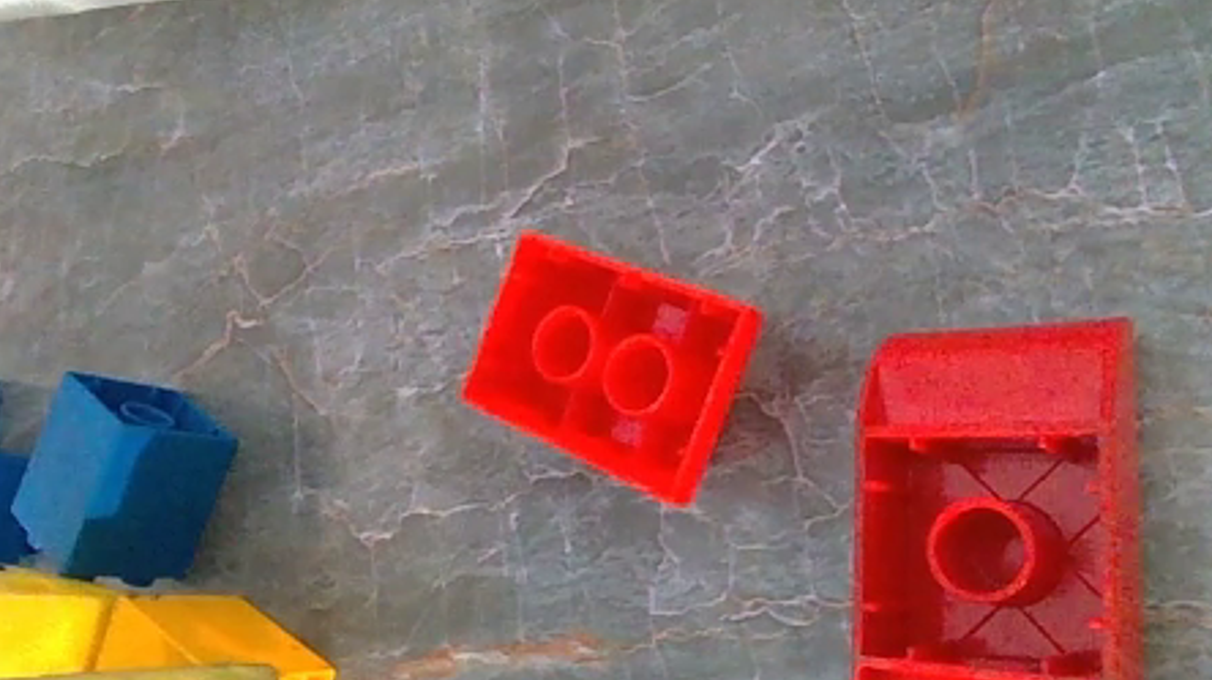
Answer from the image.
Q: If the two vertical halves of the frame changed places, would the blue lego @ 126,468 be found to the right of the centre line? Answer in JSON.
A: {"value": "yes"}
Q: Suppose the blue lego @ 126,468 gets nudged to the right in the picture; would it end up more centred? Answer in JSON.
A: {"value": "yes"}
